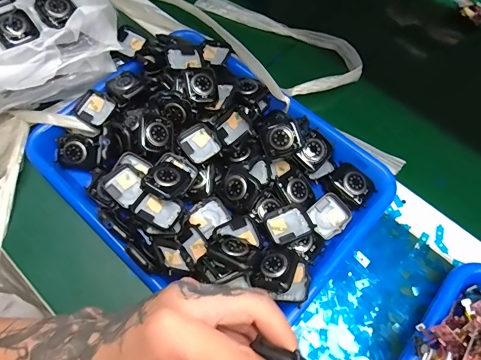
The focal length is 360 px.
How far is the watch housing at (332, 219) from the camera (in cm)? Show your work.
Edge pixels: (314, 231), (344, 203)
True size ≈ 4.2 cm
Size in the image = √((344 − 314)² + (231 − 203)²) = 41 px
Depth = focal length × true size ÷ size in the image = 360 × 4.2 ÷ 41 = 36.9 cm
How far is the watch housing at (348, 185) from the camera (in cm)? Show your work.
Edge pixels: (325, 175), (363, 205)
True size ≈ 5.0 cm
Size in the image = √((363 − 325)² + (205 − 175)²) = 48 px
Depth = focal length × true size ÷ size in the image = 360 × 5.0 ÷ 48 = 37.5 cm
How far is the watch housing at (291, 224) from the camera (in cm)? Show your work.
Edge pixels: (268, 234), (308, 215)
True size ≈ 4.2 cm
Size in the image = √((308 − 268)² + (234 − 215)²) = 44 px
Depth = focal length × true size ÷ size in the image = 360 × 4.2 ÷ 44 = 34.4 cm
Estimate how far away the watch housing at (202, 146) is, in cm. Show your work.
Edge pixels: (184, 153), (216, 133)
True size ≈ 3.9 cm
Size in the image = √((216 − 184)² + (153 − 133)²) = 38 px
Depth = focal length × true size ÷ size in the image = 360 × 3.9 ÷ 38 = 36.9 cm
